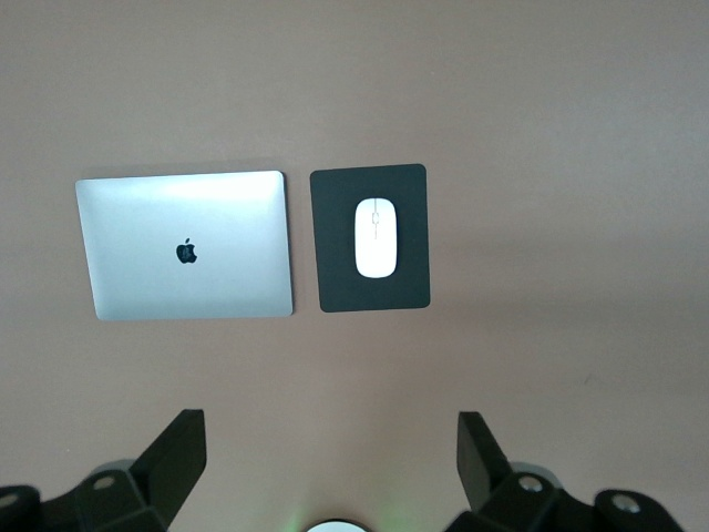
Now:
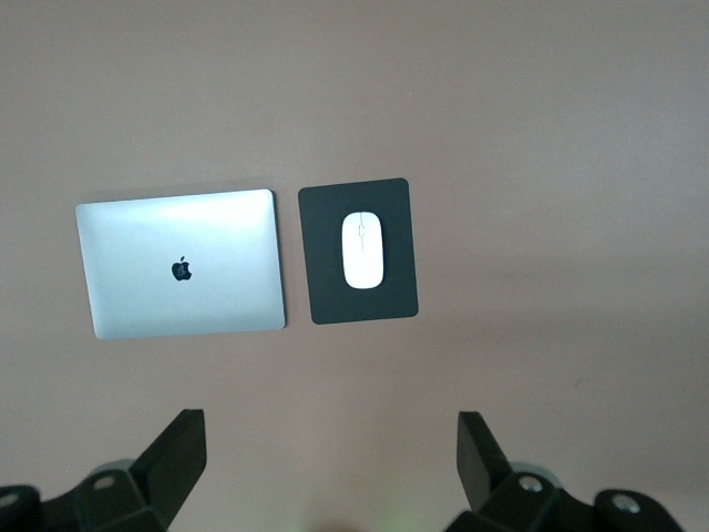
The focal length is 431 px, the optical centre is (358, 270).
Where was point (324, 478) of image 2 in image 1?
[327, 465]
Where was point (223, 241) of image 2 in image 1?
[230, 223]
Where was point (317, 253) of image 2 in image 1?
[328, 239]
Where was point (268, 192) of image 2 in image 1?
[279, 173]
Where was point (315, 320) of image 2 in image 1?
[323, 308]
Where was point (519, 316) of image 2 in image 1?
[533, 311]
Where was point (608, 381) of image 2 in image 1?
[619, 379]
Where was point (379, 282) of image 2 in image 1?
[391, 271]
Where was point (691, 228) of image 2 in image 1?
out of view
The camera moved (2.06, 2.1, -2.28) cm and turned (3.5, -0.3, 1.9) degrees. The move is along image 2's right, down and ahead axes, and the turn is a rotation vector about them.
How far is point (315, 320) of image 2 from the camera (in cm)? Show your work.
Same point in image 1: (323, 308)
Lens distortion: small
With the camera's turn undone = (323, 308) rotated by (-3.5, 0.3, -1.9) degrees = (327, 336)
Parallax in y = 336 - 320 = 16 px
Pixels from centre = 336 - 270 = 66 px
Depth = (focal length * move down - pixels from centre * move ahead) / parallax = (431 * 2.1 - 66 * (-2.28)) / 16 = (905.1 - (-150.48)) / 16 = 1055.58 / 16 = 66.0 cm
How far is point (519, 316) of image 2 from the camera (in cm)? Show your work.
Same point in image 1: (533, 311)
Lens distortion: small
With the camera's turn undone = (533, 311) rotated by (-3.5, 0.3, -1.9) degrees = (539, 332)
Parallax in x = 539 - 519 = 20 px
Pixels from centre = 539 - 358 = 181 px
Depth = (focal length * move right - pixels from centre * move ahead) / parallax = (431 * 2.06 - 181 * (-2.28)) / 20 = (887.86 - (-412.68)) / 20 = 1300.54 / 20 = 65.0 cm
